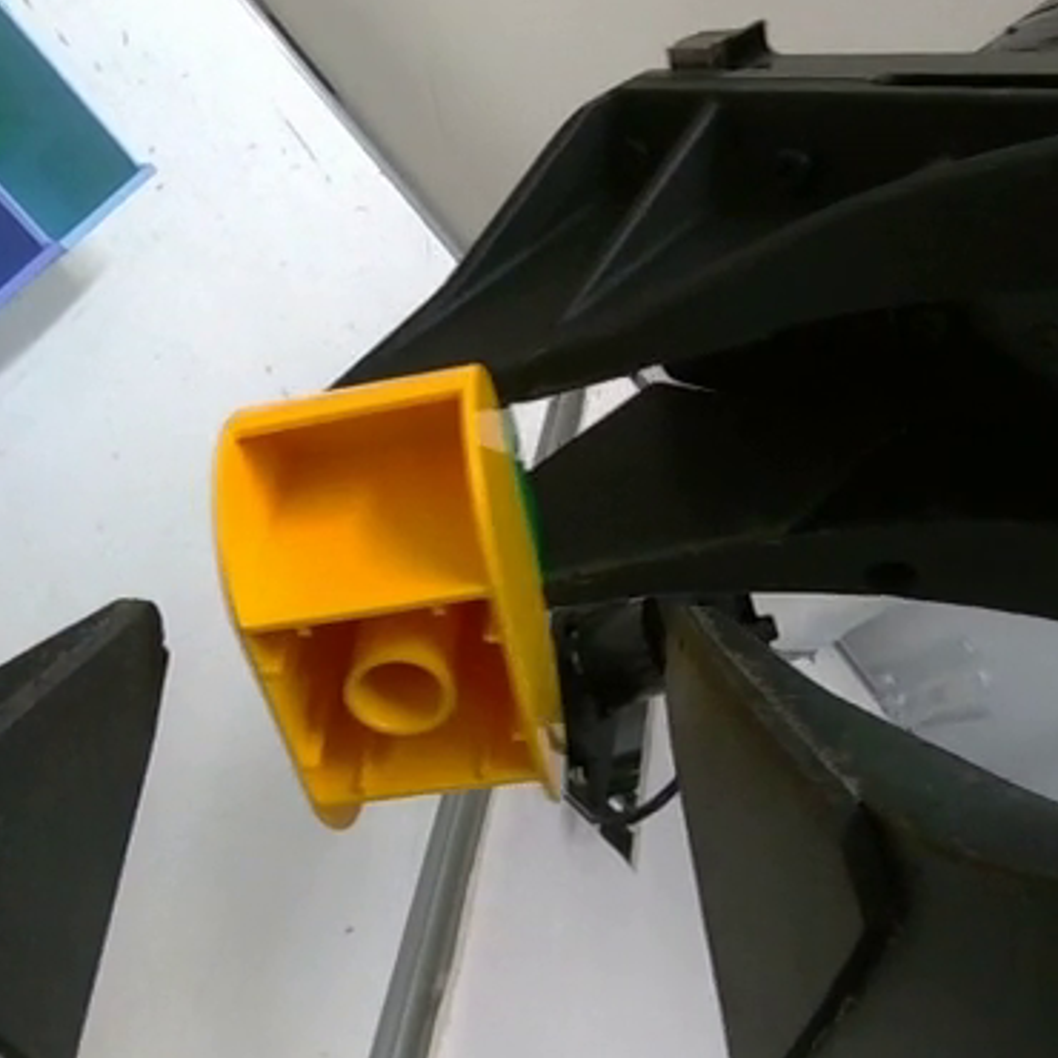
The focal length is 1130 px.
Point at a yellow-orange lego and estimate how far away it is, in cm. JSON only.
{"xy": [370, 507], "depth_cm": 13.8}
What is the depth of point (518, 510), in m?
0.156
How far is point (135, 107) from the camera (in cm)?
58.9
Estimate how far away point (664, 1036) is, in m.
0.646
